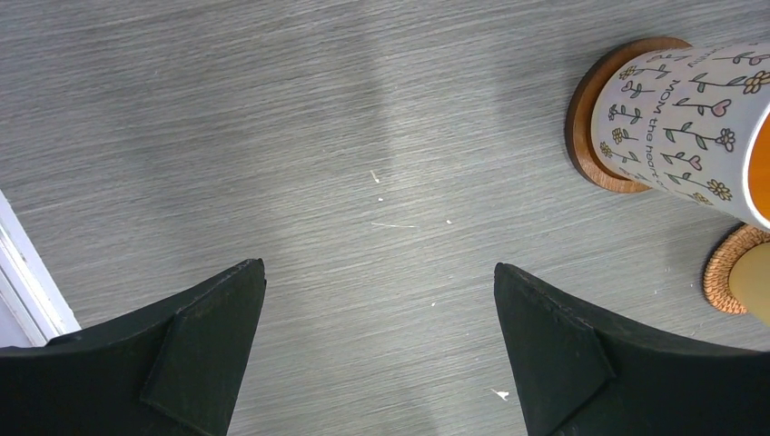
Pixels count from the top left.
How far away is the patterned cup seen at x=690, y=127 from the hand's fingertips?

174 millimetres

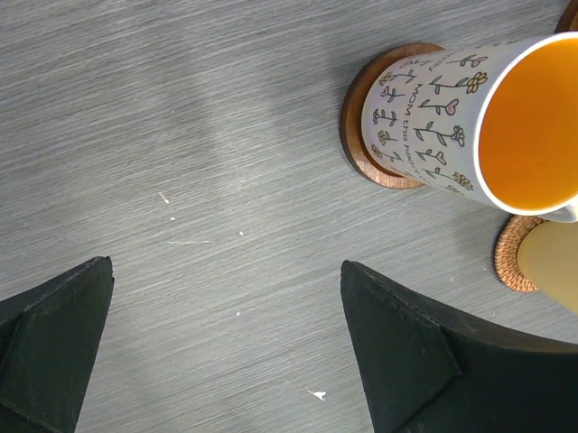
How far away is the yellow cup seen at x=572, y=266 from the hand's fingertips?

309 millimetres

